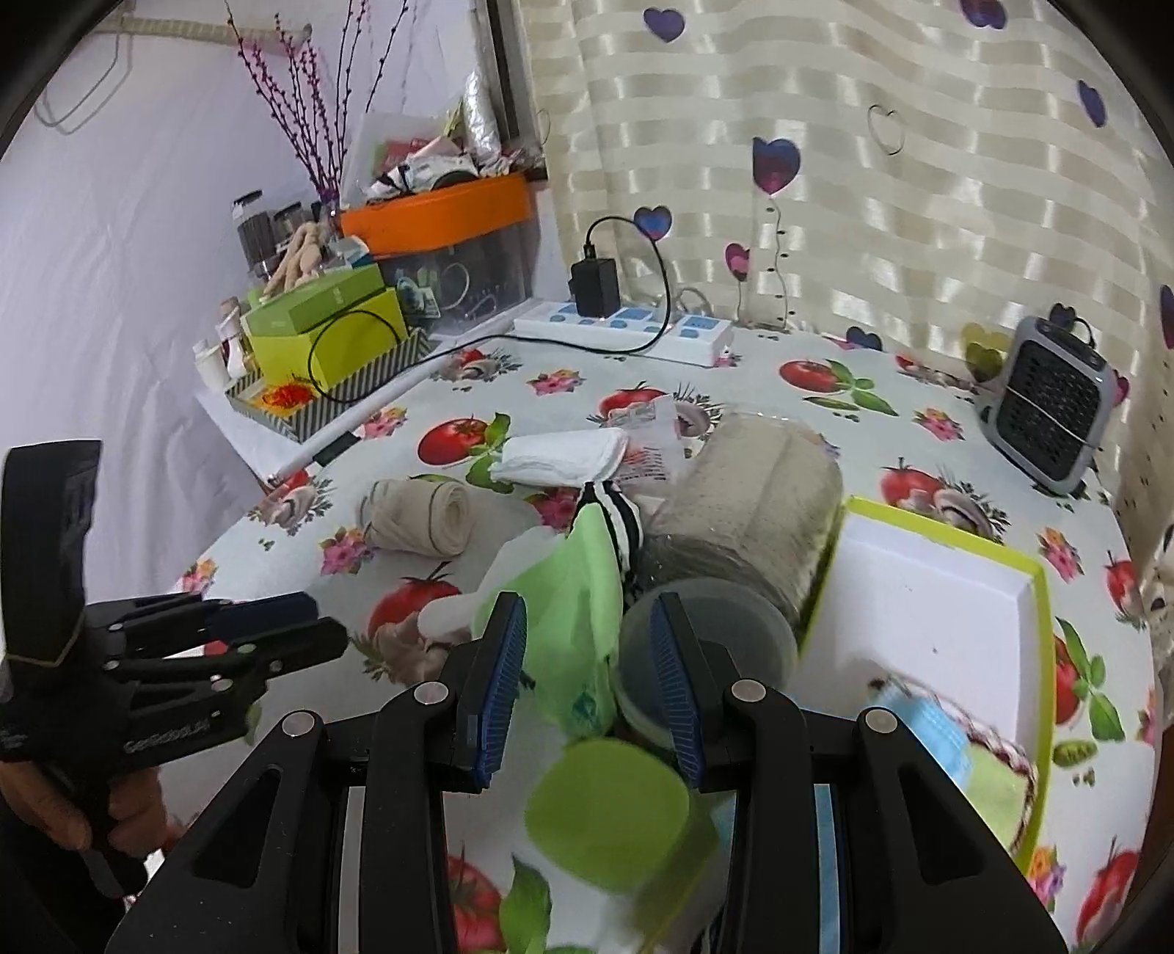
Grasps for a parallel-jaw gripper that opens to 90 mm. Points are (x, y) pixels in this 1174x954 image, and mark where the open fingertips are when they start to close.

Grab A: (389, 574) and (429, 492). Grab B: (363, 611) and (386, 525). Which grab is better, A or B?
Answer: A

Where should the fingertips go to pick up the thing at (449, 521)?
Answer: [[406, 566], [481, 497]]

